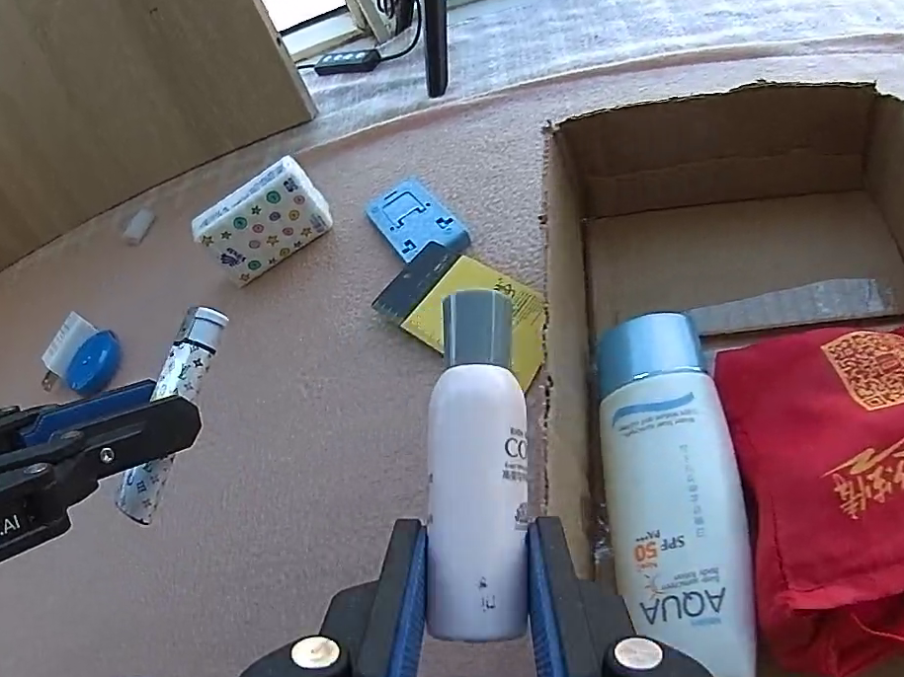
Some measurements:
The width across the grey cap at (480,312) works out to 14 millimetres.
Comparing the red pouch and the grey cap at (480,312), the more distant object is the red pouch.
